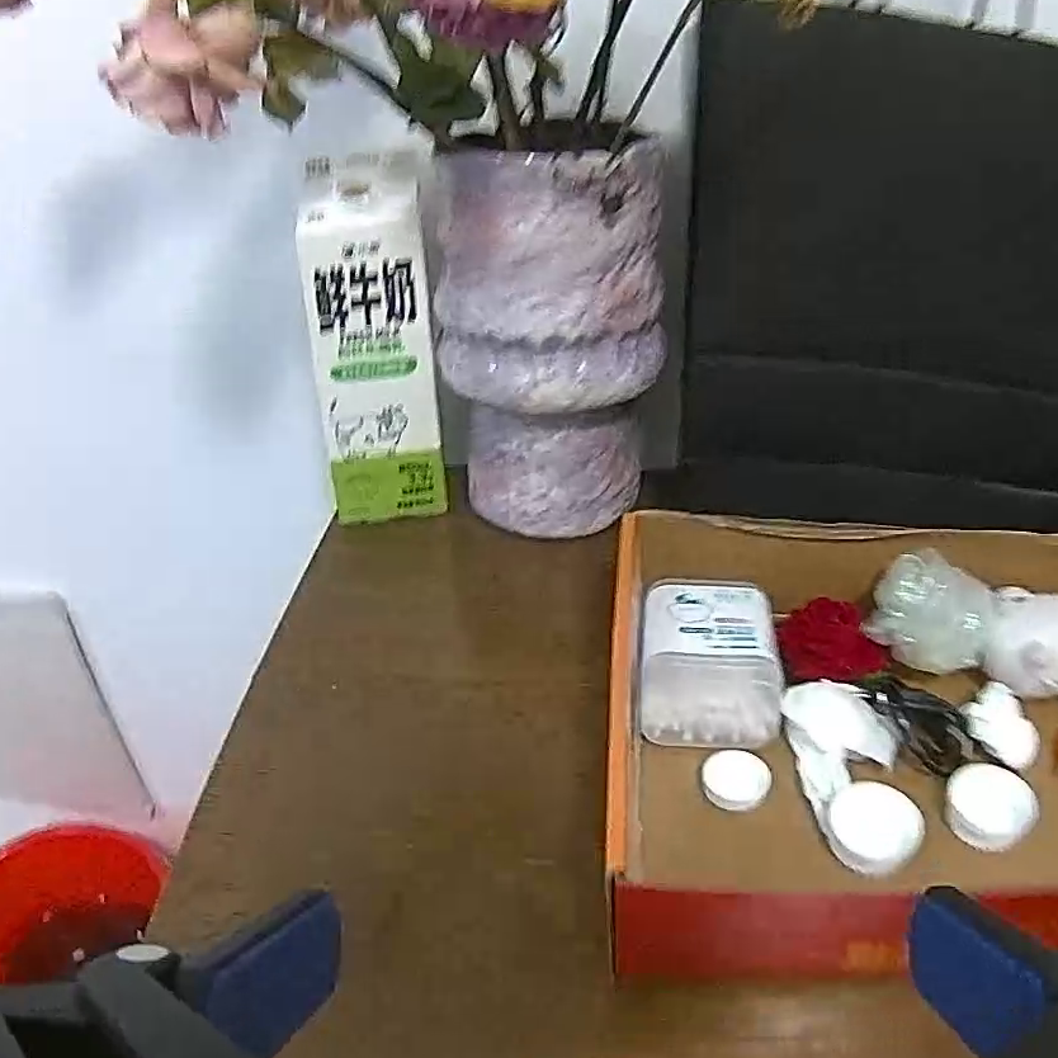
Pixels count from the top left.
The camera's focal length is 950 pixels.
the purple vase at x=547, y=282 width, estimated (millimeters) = 128
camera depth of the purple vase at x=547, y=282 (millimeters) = 459
